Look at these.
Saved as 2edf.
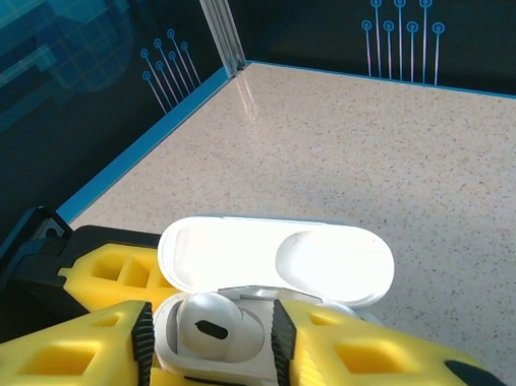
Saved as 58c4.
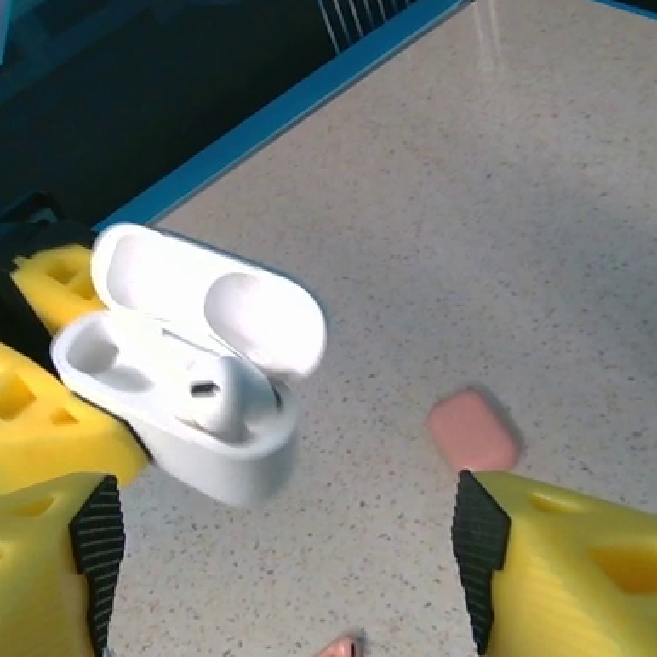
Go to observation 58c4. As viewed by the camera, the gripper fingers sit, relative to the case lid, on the right.
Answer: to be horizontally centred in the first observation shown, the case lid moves left.
